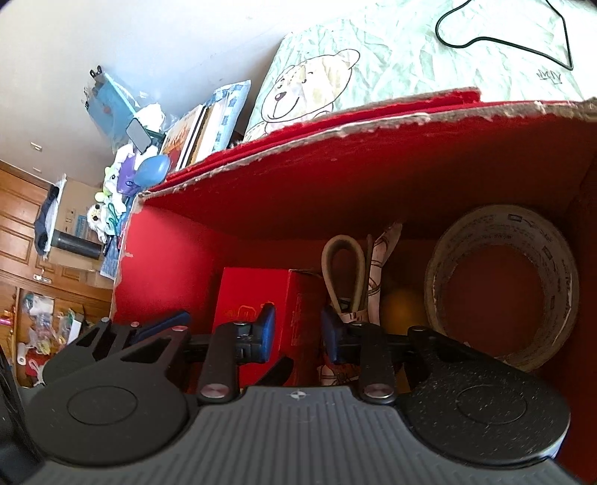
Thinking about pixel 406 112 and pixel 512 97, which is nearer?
pixel 406 112

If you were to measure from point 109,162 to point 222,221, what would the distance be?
3.853 feet

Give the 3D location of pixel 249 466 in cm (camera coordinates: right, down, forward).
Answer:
(-0.9, 4.0, 3.7)

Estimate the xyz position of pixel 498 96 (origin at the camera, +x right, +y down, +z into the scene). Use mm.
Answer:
(179, -131, 177)

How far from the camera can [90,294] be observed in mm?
1888

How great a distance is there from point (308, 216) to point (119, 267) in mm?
156

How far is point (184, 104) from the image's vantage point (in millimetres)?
666

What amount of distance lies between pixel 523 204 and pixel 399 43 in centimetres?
27.5

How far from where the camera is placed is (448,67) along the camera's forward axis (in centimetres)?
21.5

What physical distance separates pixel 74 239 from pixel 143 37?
27.32 inches

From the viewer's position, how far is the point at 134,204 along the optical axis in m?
0.205

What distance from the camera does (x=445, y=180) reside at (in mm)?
107

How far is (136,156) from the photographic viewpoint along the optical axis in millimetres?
617

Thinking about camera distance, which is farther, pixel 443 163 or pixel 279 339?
pixel 279 339

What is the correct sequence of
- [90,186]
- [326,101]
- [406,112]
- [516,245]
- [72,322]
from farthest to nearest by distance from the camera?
[72,322] > [90,186] > [326,101] > [516,245] > [406,112]

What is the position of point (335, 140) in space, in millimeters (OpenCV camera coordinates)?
(13, -37, 97)

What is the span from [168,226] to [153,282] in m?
0.052

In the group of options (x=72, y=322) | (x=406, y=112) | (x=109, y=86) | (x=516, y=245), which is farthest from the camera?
(x=72, y=322)

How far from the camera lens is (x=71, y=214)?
84.3 centimetres

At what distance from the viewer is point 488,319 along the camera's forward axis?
0.147 metres

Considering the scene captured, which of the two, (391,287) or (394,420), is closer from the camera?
(394,420)

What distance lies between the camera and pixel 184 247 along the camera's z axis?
243mm

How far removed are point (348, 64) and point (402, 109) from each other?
0.286 meters
